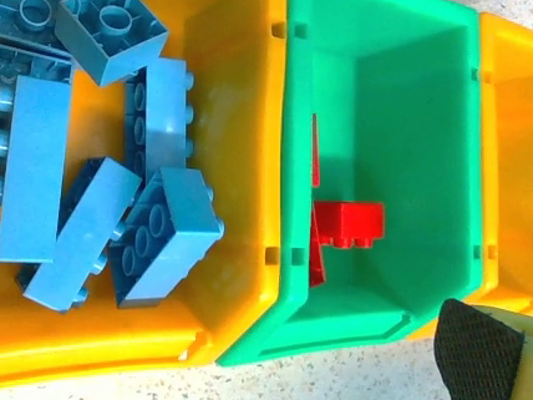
The green bin near (401, 101) lies roughly 0.223 m from the fingertips.
